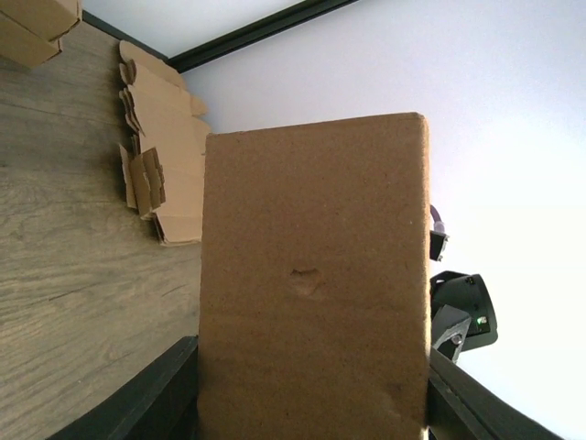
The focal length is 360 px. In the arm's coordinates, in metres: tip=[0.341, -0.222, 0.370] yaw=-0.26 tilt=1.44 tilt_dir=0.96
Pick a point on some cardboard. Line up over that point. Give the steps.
Cardboard: at (314, 321)
Spot straight below the gripper: left of the image
Gap right in the image ≈ -0.023 m (as if seen from straight overhead; perspective puts the point's pixel right of the landing spot)
Gap up in the image ≈ -0.004 m
Image right, in the arm's axes = (cos(yaw), sin(yaw)) = (cos(-0.26), sin(-0.26)) = (0.966, -0.257)
Image up, in the arm's axes = (-sin(yaw), cos(yaw)) = (0.257, 0.966)
Move = gap right * image right + gap up * image up = -0.023 * (0.966, -0.257) + (-0.004) * (0.257, 0.966) = (-0.023, 0.002) m
Goal = tip + move = (0.341, -0.222) + (-0.023, 0.002) = (0.318, -0.220) m
Distance to move = sqrt((-0.023)^2 + 0.002^2) = 0.023 m
Lined up already (within 0.02 m)? 0.023 >= 0.02, so no
